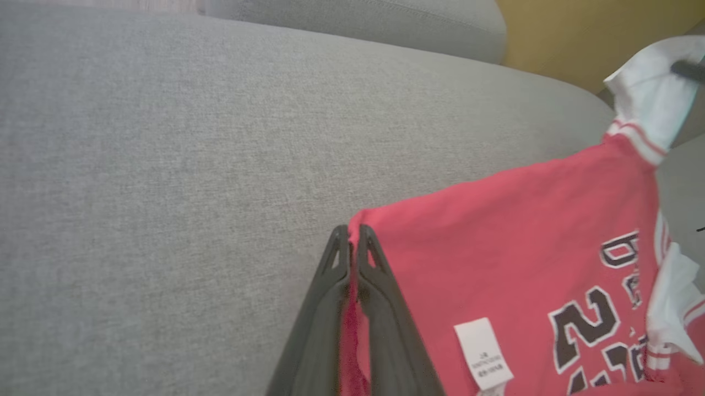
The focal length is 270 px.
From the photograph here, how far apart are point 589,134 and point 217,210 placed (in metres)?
0.46

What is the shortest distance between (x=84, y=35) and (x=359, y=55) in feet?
0.67

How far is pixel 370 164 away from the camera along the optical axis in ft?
0.62

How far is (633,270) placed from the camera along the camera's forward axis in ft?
0.70

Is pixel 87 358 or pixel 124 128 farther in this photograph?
pixel 124 128

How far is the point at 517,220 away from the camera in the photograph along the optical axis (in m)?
0.19

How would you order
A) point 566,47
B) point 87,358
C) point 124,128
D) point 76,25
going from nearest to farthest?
point 87,358 < point 124,128 < point 76,25 < point 566,47

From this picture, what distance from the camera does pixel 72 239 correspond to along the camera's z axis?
0.12 metres

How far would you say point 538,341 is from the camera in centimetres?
16.4

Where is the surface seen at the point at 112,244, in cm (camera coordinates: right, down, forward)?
(-11.1, 1.6, 12.0)

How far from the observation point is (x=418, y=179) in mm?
198

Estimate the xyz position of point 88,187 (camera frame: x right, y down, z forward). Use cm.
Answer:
(-12.9, -1.1, 12.6)

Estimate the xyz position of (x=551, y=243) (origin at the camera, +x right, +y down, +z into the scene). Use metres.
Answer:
(0.145, 0.025, 0.193)

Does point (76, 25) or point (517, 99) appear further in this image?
point (517, 99)

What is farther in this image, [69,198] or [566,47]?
[566,47]

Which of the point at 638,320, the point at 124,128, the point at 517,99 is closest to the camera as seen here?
the point at 124,128

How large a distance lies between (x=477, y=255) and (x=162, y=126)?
0.20 m

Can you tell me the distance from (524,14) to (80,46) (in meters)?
0.74

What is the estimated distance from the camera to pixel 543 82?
15.33 inches

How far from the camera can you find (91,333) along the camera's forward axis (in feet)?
0.34

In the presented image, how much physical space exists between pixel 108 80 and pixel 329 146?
0.14 metres

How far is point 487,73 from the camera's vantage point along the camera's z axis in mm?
327

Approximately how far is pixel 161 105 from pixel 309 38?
0.15 metres
